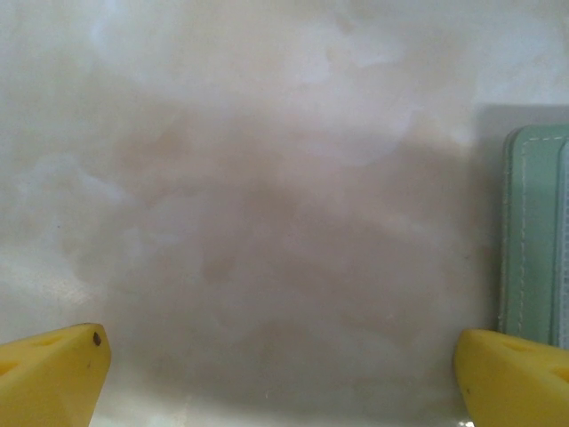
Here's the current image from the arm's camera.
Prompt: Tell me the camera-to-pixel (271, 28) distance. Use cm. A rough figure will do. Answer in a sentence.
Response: Pixel (271, 28) is at a depth of 9cm.

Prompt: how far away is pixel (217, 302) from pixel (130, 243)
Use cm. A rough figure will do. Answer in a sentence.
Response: A straight line from pixel (130, 243) to pixel (217, 302) would be 3cm long.

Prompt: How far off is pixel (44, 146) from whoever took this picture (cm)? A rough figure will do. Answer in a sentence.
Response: From the lens, pixel (44, 146) is about 10cm away.

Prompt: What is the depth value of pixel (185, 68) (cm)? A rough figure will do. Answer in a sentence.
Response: Along the camera's viewing axis, pixel (185, 68) is 10cm out.

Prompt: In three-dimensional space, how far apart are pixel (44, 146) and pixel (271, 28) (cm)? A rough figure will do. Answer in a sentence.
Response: From pixel (44, 146) to pixel (271, 28) it is 7cm.

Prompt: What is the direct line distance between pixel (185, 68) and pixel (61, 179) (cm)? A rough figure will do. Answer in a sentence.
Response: Between pixel (185, 68) and pixel (61, 179), the distance is 5cm.

